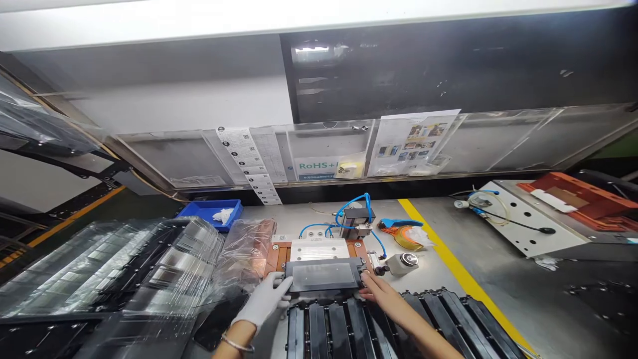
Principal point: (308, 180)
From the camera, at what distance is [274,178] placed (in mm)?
631

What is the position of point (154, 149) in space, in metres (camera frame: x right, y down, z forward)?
(-0.505, -0.136, 0.518)

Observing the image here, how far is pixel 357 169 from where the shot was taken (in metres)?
0.554

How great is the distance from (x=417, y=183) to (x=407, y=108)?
4.744 ft

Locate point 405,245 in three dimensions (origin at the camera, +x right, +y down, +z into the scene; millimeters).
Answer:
(345, 308, 560)

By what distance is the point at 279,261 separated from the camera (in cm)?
46.9

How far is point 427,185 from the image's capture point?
158.2 centimetres

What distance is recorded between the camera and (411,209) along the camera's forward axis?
73.3cm

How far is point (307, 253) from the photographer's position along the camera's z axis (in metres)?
0.459

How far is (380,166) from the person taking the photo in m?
0.580

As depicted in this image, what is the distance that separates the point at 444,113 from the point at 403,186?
133.0 centimetres

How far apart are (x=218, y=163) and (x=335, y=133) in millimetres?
429

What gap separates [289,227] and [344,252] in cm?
28.1

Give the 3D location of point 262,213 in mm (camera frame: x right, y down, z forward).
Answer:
(-219, 212, 757)

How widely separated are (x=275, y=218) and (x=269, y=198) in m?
0.126

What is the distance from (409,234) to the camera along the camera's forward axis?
561 mm

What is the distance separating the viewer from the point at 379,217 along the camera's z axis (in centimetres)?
68.6

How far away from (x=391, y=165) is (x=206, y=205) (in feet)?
2.902
